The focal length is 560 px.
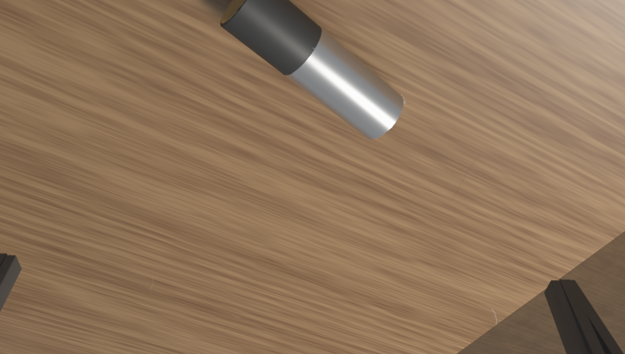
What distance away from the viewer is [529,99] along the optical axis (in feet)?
0.73

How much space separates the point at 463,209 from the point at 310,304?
105 millimetres

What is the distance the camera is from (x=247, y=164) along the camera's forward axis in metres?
0.25

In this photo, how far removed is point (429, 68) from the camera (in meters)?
0.21

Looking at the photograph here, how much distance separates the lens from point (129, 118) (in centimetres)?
23.0

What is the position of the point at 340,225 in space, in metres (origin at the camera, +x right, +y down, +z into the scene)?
(0.013, 0.023, 0.271)

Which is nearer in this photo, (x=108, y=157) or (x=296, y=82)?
(x=296, y=82)

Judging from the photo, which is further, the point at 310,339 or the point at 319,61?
the point at 310,339

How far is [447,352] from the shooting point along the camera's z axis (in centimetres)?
34.5

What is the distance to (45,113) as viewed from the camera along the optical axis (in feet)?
0.75

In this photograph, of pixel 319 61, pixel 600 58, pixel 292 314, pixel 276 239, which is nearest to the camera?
pixel 319 61

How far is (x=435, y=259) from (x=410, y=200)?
0.05 meters

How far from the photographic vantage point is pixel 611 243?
1.49m

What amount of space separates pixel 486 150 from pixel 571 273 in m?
1.51

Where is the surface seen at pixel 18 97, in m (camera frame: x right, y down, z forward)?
(-0.118, -0.032, 0.224)

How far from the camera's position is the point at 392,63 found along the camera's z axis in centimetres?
21.1

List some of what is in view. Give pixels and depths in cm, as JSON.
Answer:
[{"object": "battery", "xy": [315, 63], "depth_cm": 18.9}]

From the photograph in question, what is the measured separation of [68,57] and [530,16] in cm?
17.1
